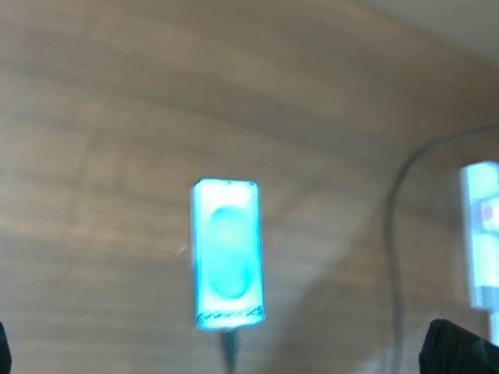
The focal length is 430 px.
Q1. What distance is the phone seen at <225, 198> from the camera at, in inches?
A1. 16.8 in.

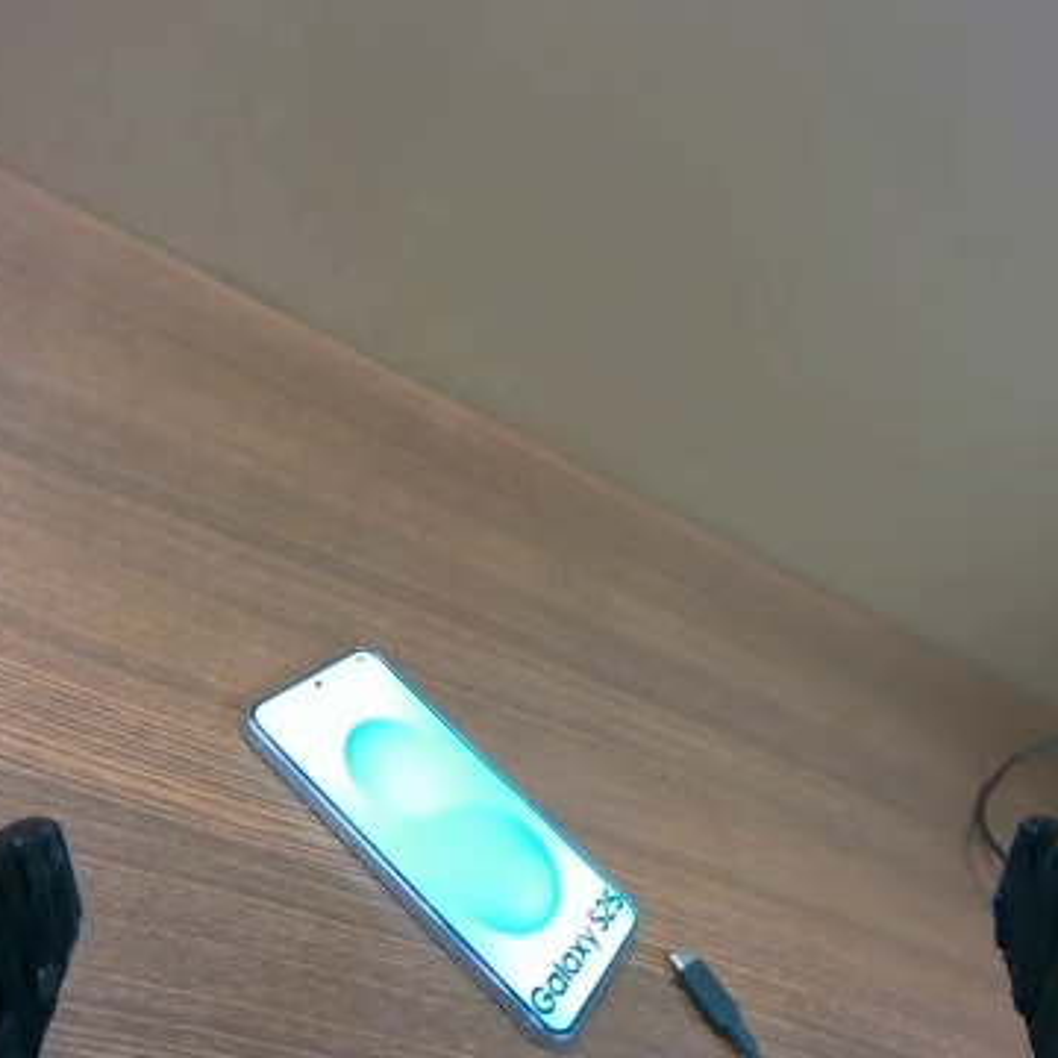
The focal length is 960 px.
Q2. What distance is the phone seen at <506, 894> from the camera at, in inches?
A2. 12.3 in.

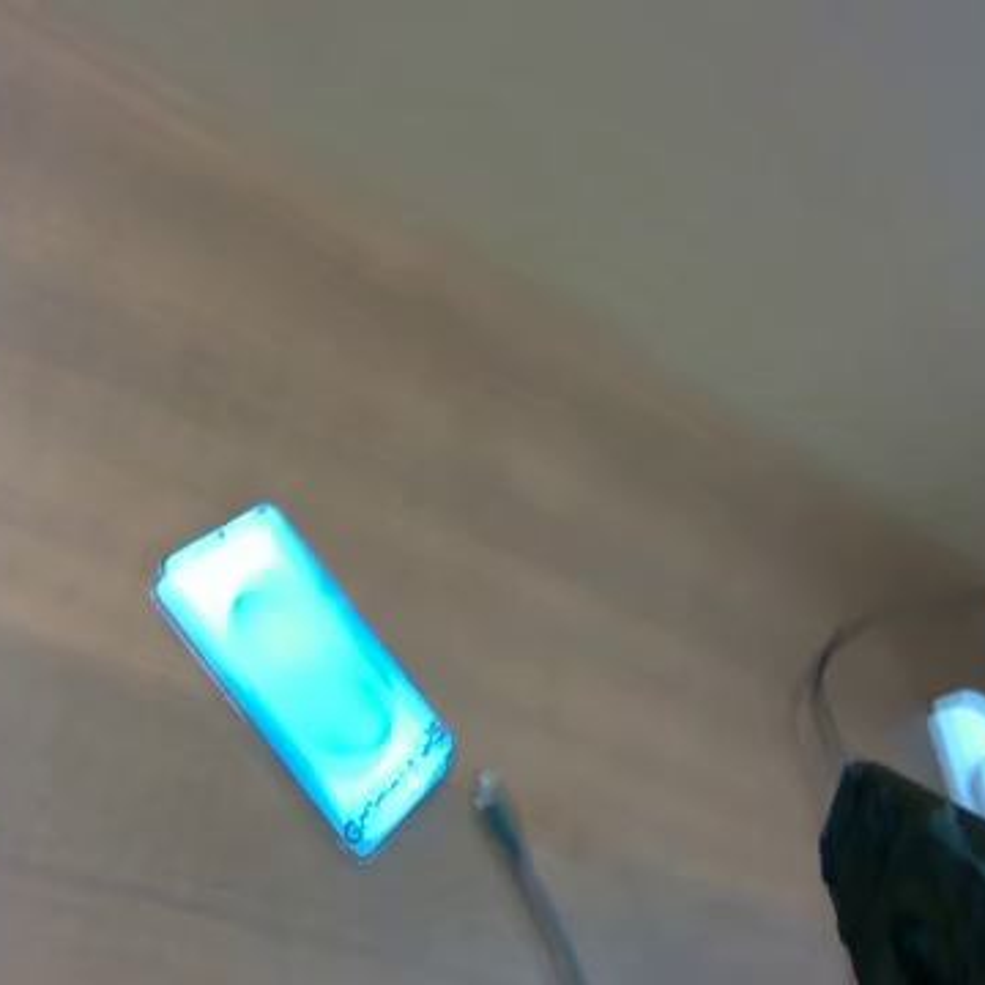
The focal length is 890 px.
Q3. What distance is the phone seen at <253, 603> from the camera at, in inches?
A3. 15.0 in.

